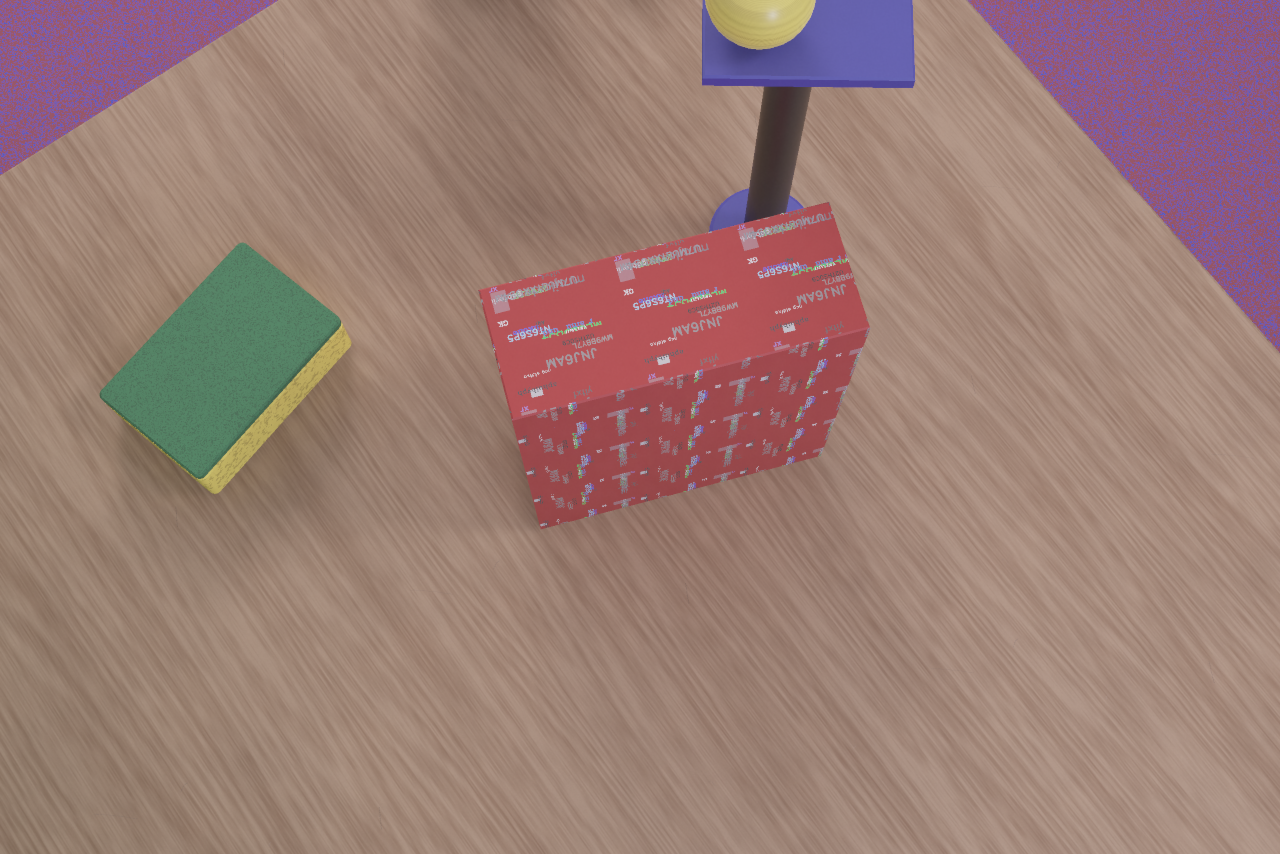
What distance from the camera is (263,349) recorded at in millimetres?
883

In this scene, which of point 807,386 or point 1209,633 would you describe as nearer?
point 807,386

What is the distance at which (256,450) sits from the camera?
90.5cm

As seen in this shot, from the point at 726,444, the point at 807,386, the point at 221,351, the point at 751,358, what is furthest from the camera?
the point at 221,351

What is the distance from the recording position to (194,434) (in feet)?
2.854

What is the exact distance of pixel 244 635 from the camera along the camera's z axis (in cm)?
88.0

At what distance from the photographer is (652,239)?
94.1 centimetres

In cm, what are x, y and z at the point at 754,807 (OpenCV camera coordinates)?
(5.8, 19.2, 85.6)

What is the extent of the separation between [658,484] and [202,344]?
0.249m

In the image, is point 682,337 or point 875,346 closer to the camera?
point 682,337

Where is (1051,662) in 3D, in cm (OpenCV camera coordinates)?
(21.3, 12.2, 87.6)

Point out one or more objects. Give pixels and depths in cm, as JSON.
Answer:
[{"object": "box", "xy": [677, 362], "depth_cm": 70.4}]

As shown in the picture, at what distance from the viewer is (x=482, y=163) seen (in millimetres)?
954

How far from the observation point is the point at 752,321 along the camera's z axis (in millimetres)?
709

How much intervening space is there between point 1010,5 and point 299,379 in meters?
1.218

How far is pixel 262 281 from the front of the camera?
89.3cm

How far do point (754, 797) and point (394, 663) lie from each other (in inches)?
7.76

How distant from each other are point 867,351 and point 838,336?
21.9cm
